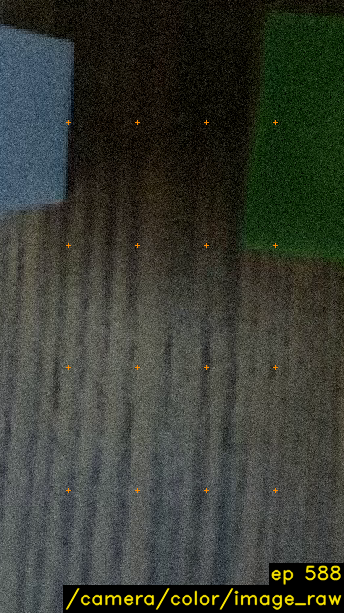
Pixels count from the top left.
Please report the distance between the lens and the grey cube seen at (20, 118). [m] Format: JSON {"estimate_m": 0.105}
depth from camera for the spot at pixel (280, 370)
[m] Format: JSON {"estimate_m": 0.115}
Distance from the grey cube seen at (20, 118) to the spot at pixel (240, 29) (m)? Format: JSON {"estimate_m": 0.034}
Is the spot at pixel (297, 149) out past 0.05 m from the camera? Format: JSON {"estimate": true}
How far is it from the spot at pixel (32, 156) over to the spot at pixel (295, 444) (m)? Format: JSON {"estimate_m": 0.055}
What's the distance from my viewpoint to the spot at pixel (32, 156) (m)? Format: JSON {"estimate_m": 0.110}
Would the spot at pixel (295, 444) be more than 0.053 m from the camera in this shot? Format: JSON {"estimate": true}
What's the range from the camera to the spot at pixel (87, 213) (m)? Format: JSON {"estimate_m": 0.120}
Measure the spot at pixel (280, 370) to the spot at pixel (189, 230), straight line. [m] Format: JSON {"estimate_m": 0.023}
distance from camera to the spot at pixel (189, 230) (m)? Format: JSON {"estimate_m": 0.115}
